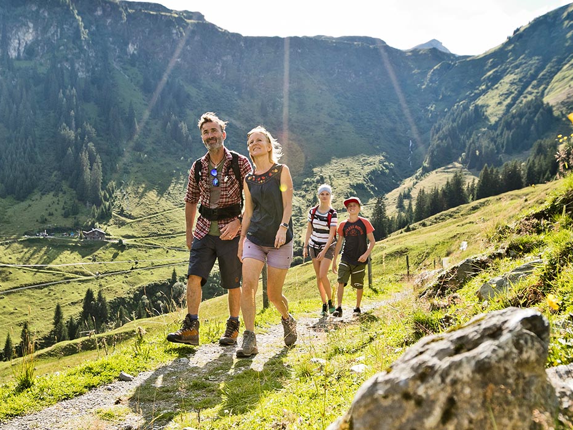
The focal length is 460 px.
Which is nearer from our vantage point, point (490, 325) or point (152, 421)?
point (490, 325)

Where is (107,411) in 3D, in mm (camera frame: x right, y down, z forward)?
(-2174, 2391, 5512)

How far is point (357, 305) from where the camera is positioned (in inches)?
436

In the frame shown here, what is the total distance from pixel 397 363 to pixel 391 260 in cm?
4680

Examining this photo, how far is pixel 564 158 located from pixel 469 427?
28.2 ft

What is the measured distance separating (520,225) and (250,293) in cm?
578

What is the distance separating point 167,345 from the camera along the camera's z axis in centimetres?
871

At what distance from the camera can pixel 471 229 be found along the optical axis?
50.4 meters

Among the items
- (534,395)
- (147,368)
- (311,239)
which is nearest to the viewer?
(534,395)

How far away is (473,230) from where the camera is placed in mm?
47743

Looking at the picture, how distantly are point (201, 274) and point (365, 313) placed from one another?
4.45 m

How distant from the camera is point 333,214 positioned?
37.9ft

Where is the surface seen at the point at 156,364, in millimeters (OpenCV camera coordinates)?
(-2207, 2529, 7683)

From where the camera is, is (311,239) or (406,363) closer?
(406,363)

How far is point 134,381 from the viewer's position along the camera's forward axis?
689 cm

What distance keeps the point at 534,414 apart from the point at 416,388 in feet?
2.12

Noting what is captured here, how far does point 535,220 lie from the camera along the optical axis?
8.74 meters

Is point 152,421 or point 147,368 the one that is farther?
point 147,368

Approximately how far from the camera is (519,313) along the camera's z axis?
290 centimetres

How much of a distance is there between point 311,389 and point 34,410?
3689 millimetres

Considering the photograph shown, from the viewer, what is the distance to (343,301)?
18.9 meters

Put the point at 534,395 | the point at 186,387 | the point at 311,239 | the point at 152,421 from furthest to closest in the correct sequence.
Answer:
the point at 311,239 → the point at 186,387 → the point at 152,421 → the point at 534,395

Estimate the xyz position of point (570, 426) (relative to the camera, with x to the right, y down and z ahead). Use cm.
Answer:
(160, 119, 261)
